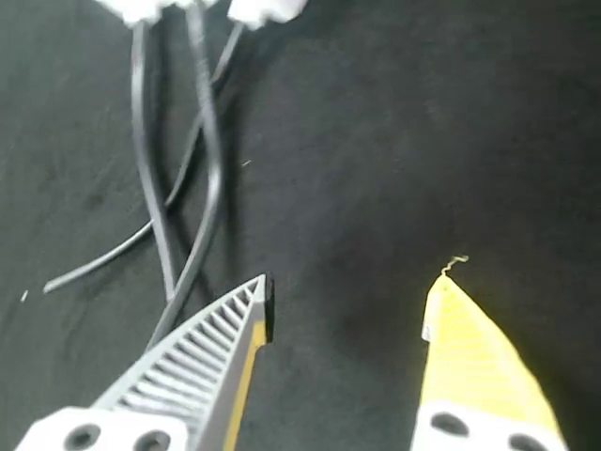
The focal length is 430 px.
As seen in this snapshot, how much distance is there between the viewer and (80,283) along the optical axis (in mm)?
172

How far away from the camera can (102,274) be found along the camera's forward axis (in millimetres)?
170

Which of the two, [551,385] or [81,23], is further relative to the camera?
[81,23]

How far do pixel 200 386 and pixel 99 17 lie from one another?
0.161m

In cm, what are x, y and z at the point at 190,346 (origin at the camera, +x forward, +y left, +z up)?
(9.6, 2.3, -2.8)

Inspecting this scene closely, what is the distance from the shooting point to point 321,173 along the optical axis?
0.485 feet

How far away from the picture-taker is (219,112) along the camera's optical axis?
0.160 metres

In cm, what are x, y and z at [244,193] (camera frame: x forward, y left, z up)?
(15.5, 1.7, 1.0)

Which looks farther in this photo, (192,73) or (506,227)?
(192,73)

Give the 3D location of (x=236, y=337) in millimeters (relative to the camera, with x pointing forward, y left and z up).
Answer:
(100, 13, -28)

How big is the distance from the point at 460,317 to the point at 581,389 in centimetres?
5.1

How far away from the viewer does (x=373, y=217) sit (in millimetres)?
142

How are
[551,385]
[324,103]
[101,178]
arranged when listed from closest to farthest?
[551,385] → [324,103] → [101,178]

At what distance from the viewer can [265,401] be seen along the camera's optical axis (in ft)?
0.487

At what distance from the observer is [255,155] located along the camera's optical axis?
6.09 inches

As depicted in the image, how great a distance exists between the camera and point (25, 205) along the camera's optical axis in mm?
182

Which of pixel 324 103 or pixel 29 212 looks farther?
pixel 29 212

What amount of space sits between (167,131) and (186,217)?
0.114 feet

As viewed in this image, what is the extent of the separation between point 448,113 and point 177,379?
0.366 ft

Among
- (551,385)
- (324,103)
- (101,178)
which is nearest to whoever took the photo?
(551,385)

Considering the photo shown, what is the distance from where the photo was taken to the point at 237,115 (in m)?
0.158

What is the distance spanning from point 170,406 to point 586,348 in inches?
4.59
